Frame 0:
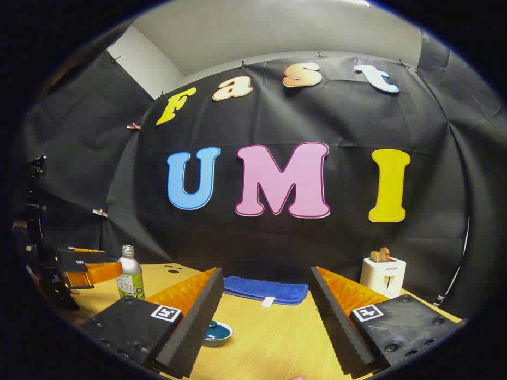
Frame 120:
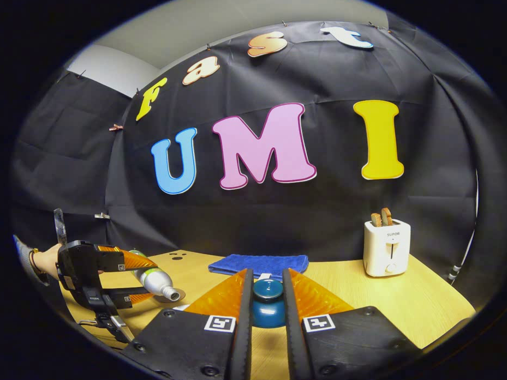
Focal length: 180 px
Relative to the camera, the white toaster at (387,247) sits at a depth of 32.2cm.
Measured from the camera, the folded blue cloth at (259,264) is 62.0cm away.
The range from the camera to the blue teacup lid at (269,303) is 9.5cm.
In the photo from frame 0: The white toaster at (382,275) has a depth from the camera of 34.2cm.
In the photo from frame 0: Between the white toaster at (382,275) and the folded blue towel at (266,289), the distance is 43.6cm.
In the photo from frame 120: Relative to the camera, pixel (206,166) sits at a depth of 77.4cm.
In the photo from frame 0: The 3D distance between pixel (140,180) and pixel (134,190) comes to 10.3cm.
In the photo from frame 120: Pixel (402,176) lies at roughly 41.7cm from the camera.
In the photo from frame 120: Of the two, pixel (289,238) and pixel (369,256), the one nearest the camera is pixel (369,256).
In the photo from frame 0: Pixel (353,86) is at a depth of 67.6cm.
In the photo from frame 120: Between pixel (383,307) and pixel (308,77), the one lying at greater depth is pixel (308,77).
